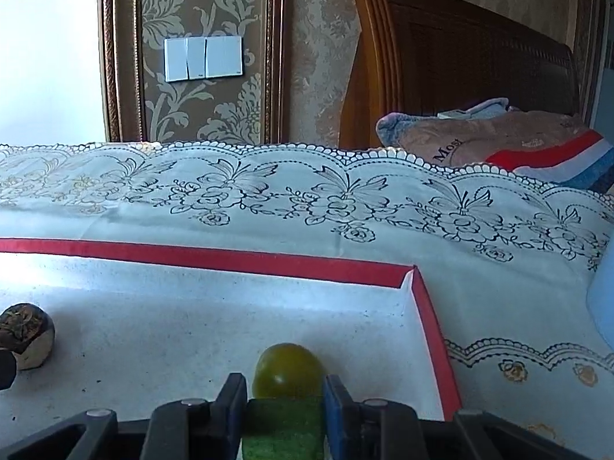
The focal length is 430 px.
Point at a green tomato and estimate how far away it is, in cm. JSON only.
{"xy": [288, 370], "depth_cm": 16.9}
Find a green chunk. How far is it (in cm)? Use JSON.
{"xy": [282, 432], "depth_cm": 12.1}
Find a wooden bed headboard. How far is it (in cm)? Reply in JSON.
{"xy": [433, 51], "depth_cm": 106.9}
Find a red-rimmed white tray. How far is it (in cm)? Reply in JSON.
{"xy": [153, 325], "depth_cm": 24.1}
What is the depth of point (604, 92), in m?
2.354
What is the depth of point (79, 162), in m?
0.491
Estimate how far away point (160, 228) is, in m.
0.344
